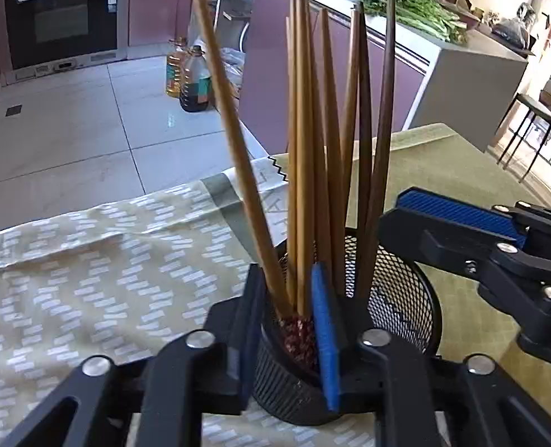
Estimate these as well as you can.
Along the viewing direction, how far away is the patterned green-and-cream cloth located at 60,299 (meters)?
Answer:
0.207
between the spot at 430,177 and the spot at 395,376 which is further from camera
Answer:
spot at 430,177
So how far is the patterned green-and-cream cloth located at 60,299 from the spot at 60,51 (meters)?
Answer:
2.231
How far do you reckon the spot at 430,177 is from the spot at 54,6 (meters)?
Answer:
2.223
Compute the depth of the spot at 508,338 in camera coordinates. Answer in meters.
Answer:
0.245
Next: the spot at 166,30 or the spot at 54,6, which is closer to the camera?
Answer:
spot at 54,6
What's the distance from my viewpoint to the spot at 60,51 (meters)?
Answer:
1.683
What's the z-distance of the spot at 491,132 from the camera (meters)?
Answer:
1.008
